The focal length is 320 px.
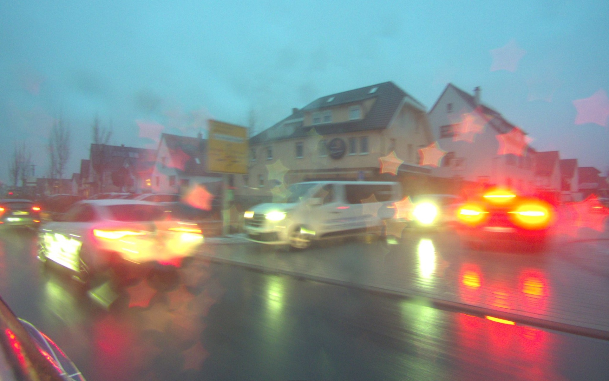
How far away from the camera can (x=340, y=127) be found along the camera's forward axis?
26.1m

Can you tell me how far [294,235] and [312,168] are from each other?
63.1ft

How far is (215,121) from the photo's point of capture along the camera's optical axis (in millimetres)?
11062

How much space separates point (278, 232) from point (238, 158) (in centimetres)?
454

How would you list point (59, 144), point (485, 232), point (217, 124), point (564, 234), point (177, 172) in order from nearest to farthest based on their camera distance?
point (564, 234) → point (485, 232) → point (217, 124) → point (59, 144) → point (177, 172)

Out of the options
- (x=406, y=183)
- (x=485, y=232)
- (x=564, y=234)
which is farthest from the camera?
(x=406, y=183)

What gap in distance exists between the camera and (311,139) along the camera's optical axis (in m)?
27.6

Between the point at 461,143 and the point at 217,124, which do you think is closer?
the point at 217,124

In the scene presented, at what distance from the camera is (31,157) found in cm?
3066

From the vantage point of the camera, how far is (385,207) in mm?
10470

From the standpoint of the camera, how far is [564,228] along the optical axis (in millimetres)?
7275

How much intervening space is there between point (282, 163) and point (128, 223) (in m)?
24.9

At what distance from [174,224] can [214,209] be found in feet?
30.2

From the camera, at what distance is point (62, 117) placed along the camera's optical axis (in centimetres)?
2118

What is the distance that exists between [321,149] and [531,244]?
68.0ft

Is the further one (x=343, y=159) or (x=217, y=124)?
(x=343, y=159)

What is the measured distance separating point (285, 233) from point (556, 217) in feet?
21.0

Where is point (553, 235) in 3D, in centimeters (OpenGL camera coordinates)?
(585, -103, -729)

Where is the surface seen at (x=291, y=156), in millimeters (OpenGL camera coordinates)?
(-739, 2941, -28700)

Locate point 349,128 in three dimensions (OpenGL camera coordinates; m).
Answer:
(4.01, 4.77, -25.44)

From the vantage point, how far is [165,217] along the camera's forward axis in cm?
504

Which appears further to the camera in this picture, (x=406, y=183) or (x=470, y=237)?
(x=406, y=183)

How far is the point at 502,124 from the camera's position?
3273 centimetres
